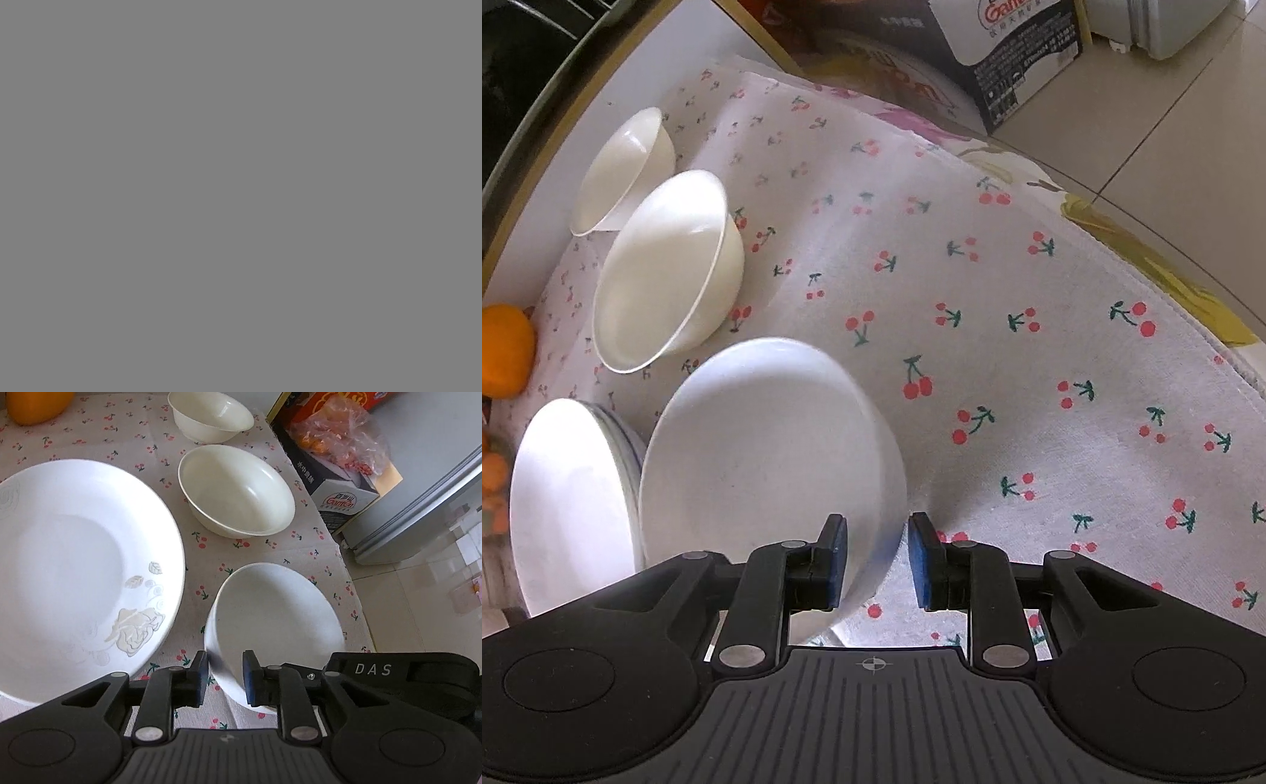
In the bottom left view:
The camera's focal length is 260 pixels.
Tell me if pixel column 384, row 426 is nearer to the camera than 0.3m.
no

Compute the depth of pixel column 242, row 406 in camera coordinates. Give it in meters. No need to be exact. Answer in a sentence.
Relative to the camera, pixel column 242, row 406 sits at a depth of 0.31m.

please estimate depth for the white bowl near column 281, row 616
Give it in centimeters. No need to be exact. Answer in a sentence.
Along the camera's viewing axis, the white bowl near column 281, row 616 is 19cm out.

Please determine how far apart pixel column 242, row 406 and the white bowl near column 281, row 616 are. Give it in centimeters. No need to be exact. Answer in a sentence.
Between pixel column 242, row 406 and the white bowl near column 281, row 616, the distance is 30cm.

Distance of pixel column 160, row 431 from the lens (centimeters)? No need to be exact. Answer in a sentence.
Pixel column 160, row 431 lies at roughly 28cm from the camera.

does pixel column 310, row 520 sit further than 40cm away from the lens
no

